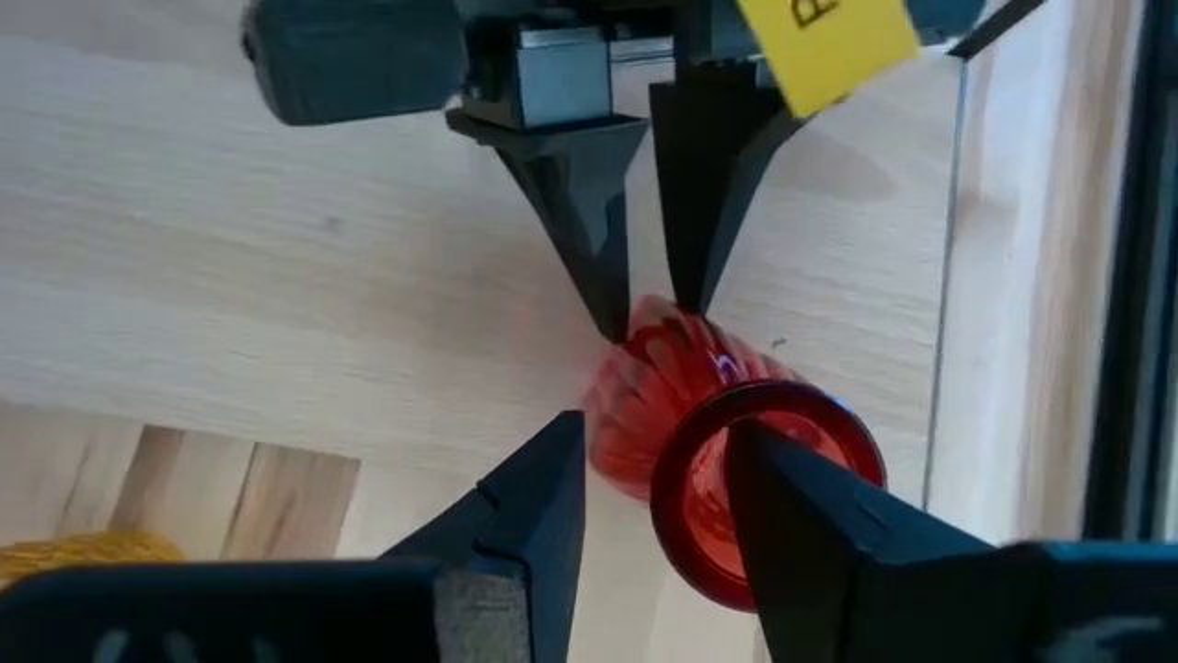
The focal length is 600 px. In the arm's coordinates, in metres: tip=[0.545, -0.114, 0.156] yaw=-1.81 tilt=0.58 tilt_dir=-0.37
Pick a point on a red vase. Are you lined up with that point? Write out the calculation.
Red vase: at (685, 380)
Going straight down, the gripper lands at: (603, 448)
Offset right in the picture ~ 0.017 m
Offset up in the picture ~ 0.018 m
Picture right, in the arm's axes = (cos(yaw), sin(yaw)) = (cos(-1.81), sin(-1.81)) = (-0.237, -0.972)
Picture up, in the arm's axes = (-sin(yaw), cos(yaw)) = (0.972, -0.237)
Move = offset right * picture right + offset up * picture up = 0.017 * (-0.237, -0.972) + 0.018 * (0.972, -0.237) = (0.013, -0.021) m
New position = tip + move = (0.545, -0.114) + (0.013, -0.021) = (0.558, -0.135) m
Length of the move = sqrt(0.013**2 + (-0.021)**2) = 0.025 m
Lined up (within 0.02 m)? 0.025 >= 0.02, so no
